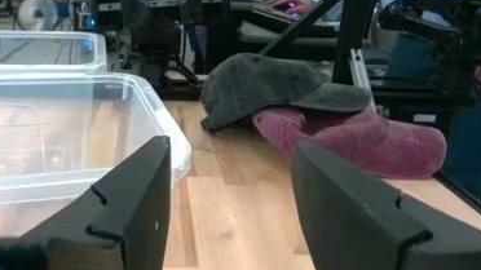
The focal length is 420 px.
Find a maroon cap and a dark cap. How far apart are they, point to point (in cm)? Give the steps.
Maroon cap: at (395, 149), depth ≈ 47.8 cm
Dark cap: at (256, 82), depth ≈ 52.2 cm
Gap in the image plane ≈ 17.1 cm
Depth gap = 52.2 - 47.8 = 4.4 cm
Distance = √(gap in the image plane² + depth gap²) = √(17.1² + 4.4²) = 17.7 cm
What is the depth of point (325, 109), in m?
0.495
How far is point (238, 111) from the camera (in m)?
0.530
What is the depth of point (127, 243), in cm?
6.2
